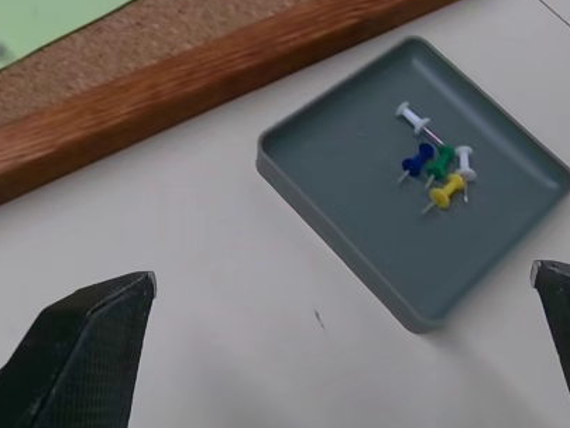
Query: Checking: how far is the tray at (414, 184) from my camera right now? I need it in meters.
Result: 0.211
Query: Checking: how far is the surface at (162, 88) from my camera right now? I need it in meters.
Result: 0.201
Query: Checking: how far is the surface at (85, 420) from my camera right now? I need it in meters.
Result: 0.070
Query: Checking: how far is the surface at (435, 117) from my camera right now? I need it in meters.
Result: 0.226
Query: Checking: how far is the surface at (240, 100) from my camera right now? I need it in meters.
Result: 0.219
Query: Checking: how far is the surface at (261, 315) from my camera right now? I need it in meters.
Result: 0.186
